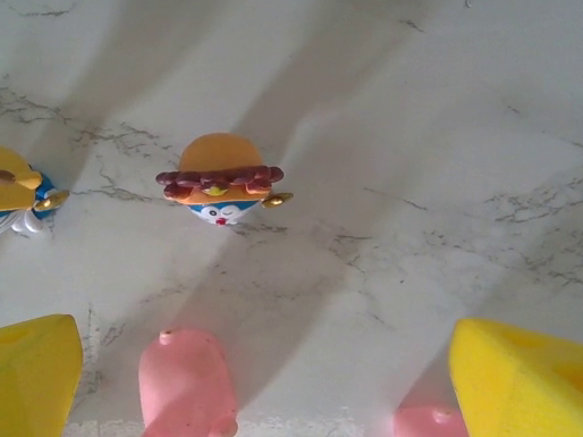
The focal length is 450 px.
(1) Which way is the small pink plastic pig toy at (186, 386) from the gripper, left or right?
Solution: Easy: left.
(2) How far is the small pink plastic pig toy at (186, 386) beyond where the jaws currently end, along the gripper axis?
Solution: Close to 1.2 inches.
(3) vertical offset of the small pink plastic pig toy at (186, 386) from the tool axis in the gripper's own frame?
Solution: About 2.0 inches down.
